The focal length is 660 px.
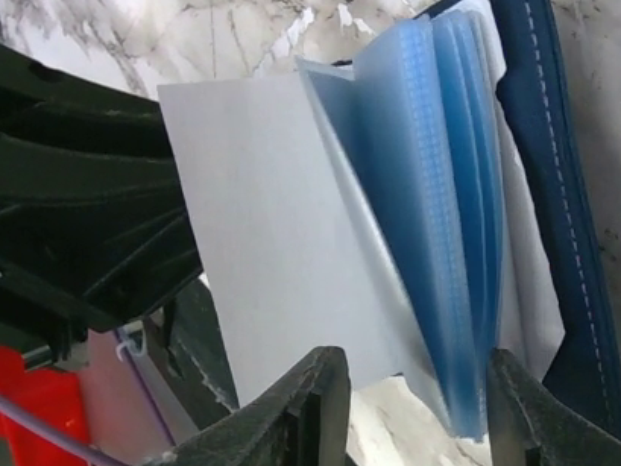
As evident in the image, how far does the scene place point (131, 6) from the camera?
1.191 ft

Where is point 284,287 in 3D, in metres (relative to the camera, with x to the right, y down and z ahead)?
(-0.005, 0.013, 0.161)

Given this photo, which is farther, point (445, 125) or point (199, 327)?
point (199, 327)

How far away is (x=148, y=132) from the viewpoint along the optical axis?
217mm

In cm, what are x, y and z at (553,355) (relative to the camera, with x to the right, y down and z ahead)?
(5.3, 2.7, 13.6)

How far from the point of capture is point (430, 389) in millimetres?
146

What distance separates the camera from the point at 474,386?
0.457ft

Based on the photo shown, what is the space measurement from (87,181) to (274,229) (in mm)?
63

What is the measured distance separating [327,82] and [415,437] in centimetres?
14.0

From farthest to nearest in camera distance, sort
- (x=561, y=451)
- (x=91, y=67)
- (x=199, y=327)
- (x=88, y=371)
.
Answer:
(x=88, y=371) → (x=91, y=67) → (x=199, y=327) → (x=561, y=451)

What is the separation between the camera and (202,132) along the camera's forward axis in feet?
0.535

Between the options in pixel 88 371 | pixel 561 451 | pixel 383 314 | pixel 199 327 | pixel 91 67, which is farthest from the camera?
pixel 88 371

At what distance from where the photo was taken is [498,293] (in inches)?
5.28

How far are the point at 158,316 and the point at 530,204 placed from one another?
346mm

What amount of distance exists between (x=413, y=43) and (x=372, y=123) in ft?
0.071

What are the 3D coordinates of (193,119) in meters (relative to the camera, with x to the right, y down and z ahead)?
(-0.026, -0.026, 0.163)

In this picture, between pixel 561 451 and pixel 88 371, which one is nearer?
pixel 561 451

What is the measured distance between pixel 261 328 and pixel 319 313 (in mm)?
16

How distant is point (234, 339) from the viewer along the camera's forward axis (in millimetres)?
169

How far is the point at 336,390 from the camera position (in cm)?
13.0

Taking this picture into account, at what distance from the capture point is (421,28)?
0.132 metres

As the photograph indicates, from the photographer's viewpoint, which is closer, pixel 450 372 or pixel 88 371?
pixel 450 372

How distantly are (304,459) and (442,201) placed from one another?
0.058m
